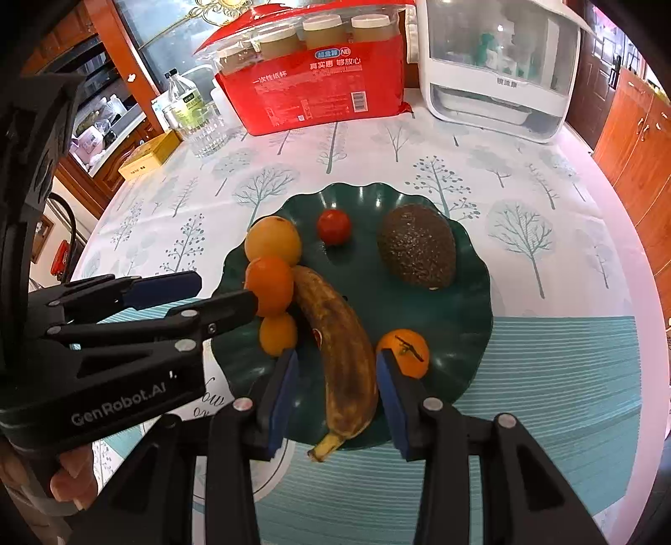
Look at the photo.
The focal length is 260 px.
Horizontal move in the image needed to bring the yellow fruit @ [273, 235] to the yellow box @ [154, 152]: left.
To reach the yellow box @ [154, 152], the dark green leaf-shaped plate @ [453, 318] would have to move horizontally in the image, toward the left.
The dark green leaf-shaped plate @ [453, 318] is the target; the vertical direction the red fruit @ [334, 226] needs to travel in the image is down.
In this shot, the vertical image direction of the red fruit @ [334, 226] with respect to the banana is up.
Measured against the banana, the dark green leaf-shaped plate @ [453, 318] falls to the right in the image.
Carrying the red fruit @ [334, 226] to the yellow box @ [154, 152] means a horizontal move to the left in the frame.
